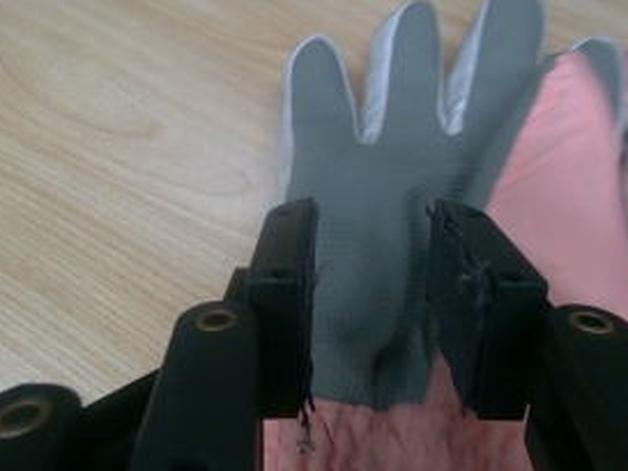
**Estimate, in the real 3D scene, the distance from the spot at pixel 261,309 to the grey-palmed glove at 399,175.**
Roughly 0.069 meters in a straight line.

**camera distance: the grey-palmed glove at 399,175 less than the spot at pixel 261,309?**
No.

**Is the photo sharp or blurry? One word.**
Blurry

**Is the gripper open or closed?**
It is open.

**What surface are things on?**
They are on a light surface with a wood-grain look.

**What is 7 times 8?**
It is 56.

